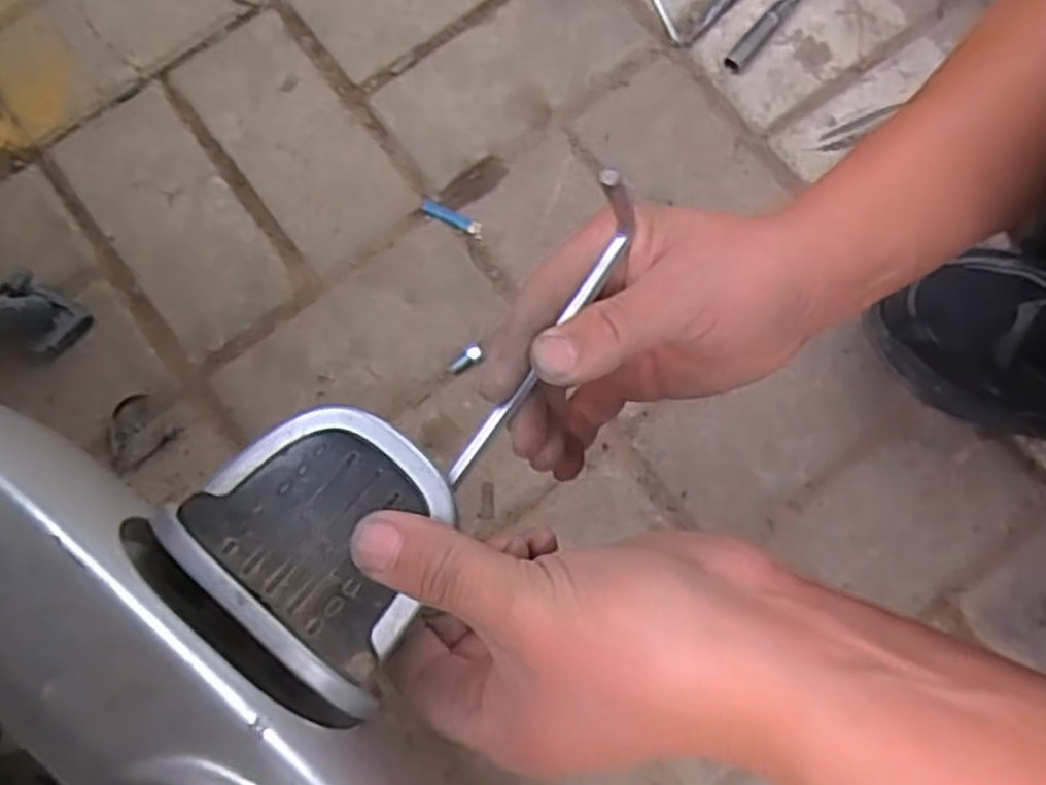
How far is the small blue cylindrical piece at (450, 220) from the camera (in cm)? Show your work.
Endpoints: (421, 203), (481, 231)
True span ≈ 4.4 cm
Apparent span = sqrt((481 - 421)^2 + (231 - 203)^2) = 66 px
Focal length ≈ 800 px
Distance = focal length * true span / apparent span = 800 * 4.4 / 66 = 53.3 cm
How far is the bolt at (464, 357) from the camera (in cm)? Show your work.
Endpoints: (449, 372), (481, 347)
True span ≈ 2.6 cm
Apparent span = sqrt((481 - 449)^2 + (372 - 347)^2) = 41 px
Distance = focal length * true span / apparent span = 800 * 2.6 / 41 = 50.7 cm
